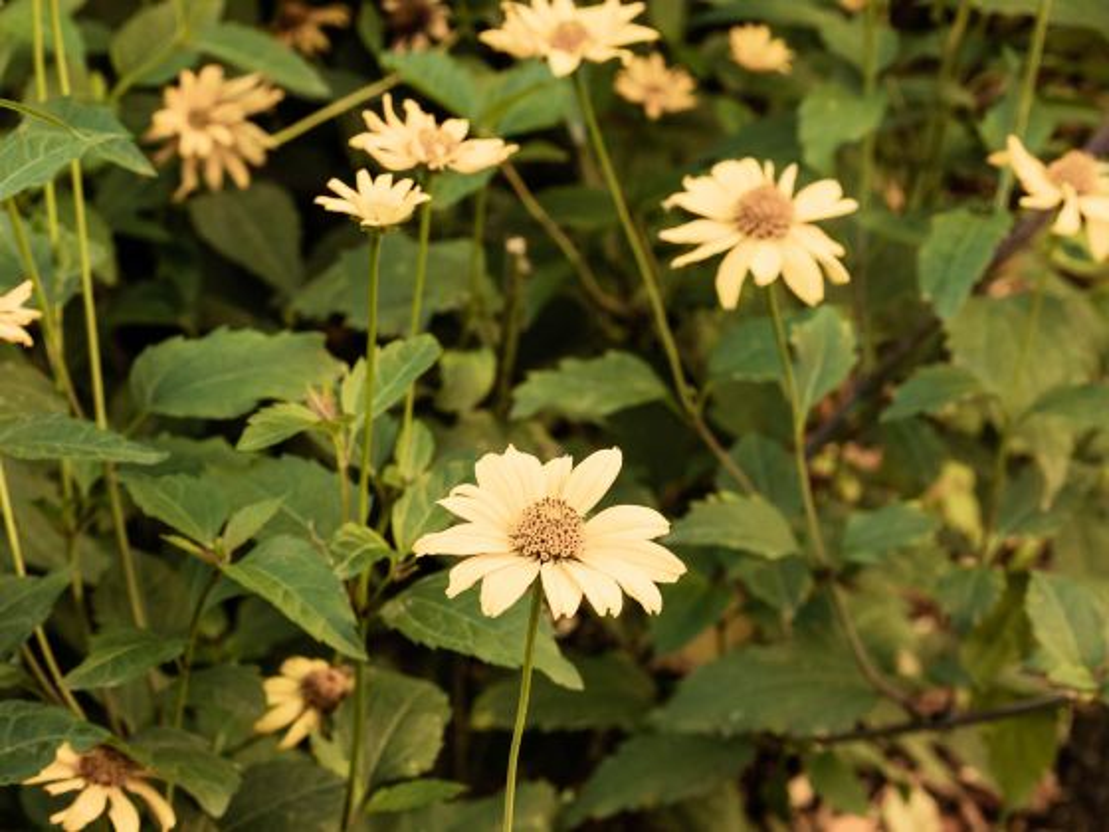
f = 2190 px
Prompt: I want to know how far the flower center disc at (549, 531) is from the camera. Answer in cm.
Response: It's roughly 46.1 centimetres from the lens.

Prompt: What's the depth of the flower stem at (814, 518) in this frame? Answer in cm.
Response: Roughly 64.0 centimetres.

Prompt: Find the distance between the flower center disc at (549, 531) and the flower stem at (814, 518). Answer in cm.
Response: About 19.5 centimetres, straight-line.

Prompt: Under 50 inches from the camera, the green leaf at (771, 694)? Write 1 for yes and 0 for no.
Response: 1

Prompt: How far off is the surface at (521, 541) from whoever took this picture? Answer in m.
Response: Close to 0.460 metres.

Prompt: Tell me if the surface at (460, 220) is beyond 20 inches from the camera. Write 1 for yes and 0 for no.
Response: 1

